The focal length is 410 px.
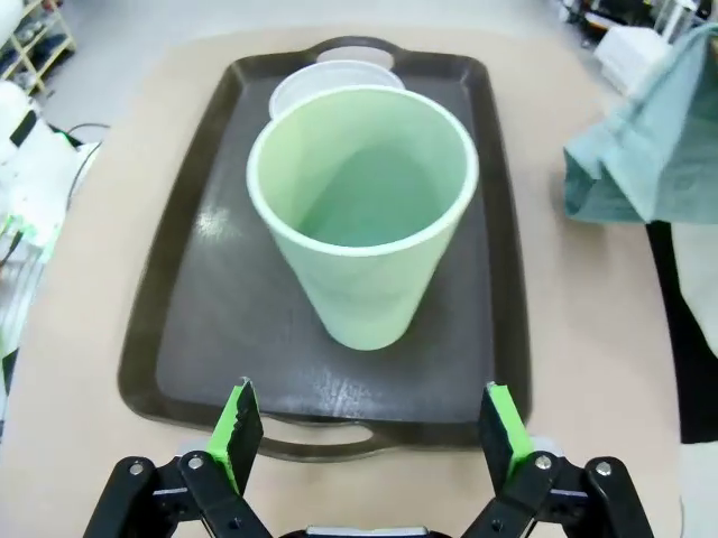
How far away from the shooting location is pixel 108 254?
0.328m

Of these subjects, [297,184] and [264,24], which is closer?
[297,184]

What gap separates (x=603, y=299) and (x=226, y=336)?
29.3 centimetres

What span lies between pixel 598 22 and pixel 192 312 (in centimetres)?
259.1

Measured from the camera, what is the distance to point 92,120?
1.686 meters

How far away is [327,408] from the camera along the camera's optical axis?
0.857 ft

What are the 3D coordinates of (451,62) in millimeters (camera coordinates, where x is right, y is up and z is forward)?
(95, 234, 391)

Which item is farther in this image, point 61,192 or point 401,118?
point 61,192

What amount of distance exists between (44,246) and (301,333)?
0.508m

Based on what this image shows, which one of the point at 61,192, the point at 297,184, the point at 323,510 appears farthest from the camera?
the point at 61,192

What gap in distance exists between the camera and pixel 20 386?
27.4cm

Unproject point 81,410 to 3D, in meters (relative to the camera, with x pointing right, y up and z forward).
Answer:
(-0.232, -0.109, 0.265)

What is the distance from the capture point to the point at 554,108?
379 millimetres

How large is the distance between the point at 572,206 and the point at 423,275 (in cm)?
20.1

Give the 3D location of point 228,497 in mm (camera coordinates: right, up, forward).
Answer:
(-31, -49, 79)

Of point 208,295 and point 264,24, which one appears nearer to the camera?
point 208,295

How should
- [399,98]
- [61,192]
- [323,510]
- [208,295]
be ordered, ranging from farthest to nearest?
[61,192] → [208,295] → [323,510] → [399,98]

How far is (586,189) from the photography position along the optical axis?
0.889 feet

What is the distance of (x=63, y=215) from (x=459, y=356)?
585 millimetres

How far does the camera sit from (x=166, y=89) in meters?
0.432

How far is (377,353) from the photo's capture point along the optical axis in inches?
10.86

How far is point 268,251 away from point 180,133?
19.9 cm

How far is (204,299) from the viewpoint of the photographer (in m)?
0.300
